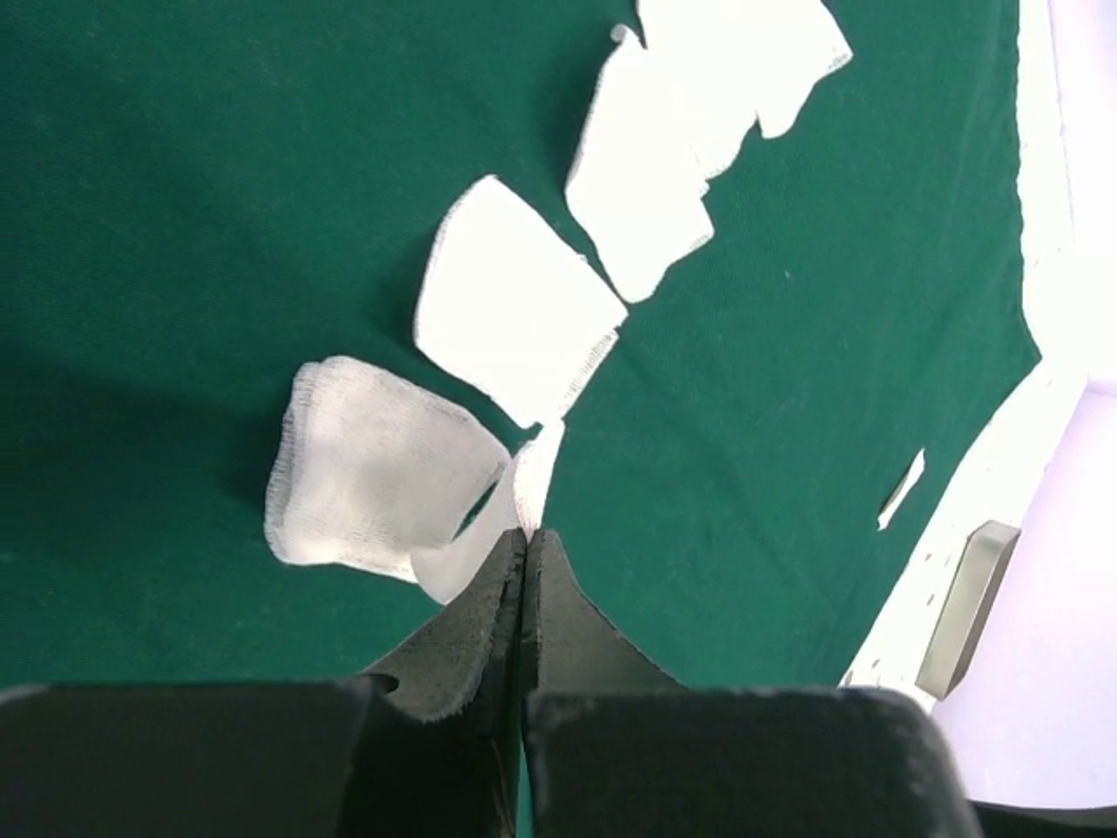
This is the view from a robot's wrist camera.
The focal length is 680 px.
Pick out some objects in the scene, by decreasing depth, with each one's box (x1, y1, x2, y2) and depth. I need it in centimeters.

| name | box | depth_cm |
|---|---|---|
| metal clamp | [916, 522, 1019, 700] | 70.0 |
| green tablecloth | [0, 0, 1035, 684] | 13.1 |

